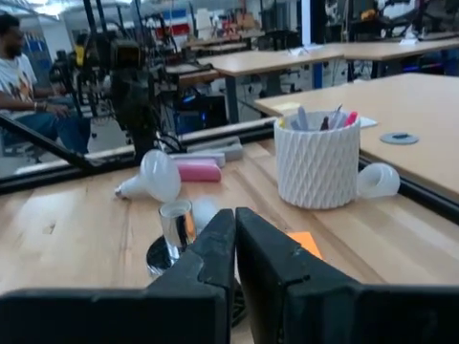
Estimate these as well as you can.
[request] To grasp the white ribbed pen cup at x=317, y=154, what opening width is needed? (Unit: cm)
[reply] about 11.2cm
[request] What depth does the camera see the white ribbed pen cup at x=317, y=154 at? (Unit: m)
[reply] about 0.416m
